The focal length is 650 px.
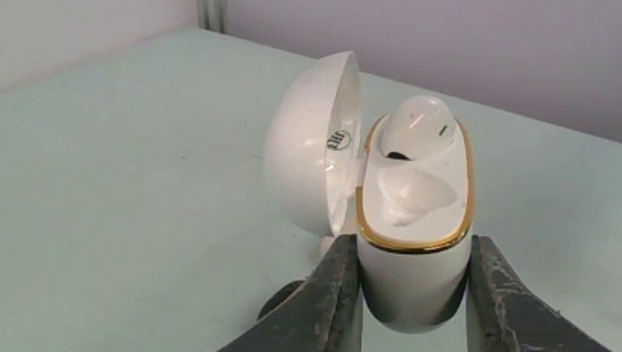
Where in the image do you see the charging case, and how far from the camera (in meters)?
[414,215], 0.119 meters

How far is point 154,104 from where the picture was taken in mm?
747

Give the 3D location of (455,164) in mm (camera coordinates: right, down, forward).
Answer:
(30, -2, 129)

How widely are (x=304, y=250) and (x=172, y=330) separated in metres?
0.12

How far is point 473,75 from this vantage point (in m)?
0.80

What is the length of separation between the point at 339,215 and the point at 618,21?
2.168 ft

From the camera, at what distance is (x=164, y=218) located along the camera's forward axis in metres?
0.56

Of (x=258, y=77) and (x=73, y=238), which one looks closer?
(x=73, y=238)

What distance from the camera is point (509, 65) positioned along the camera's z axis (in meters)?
0.76

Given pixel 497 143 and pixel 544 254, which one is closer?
pixel 544 254

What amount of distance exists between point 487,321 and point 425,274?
0.070 feet

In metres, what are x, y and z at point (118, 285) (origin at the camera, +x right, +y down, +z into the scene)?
(-0.132, 0.077, 0.490)

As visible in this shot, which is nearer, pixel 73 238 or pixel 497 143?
pixel 73 238

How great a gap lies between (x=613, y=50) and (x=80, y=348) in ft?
1.95

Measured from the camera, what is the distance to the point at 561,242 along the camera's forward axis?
1.710 feet

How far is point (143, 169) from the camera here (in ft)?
2.06

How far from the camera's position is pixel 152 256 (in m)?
0.52

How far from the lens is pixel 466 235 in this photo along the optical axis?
0.12m
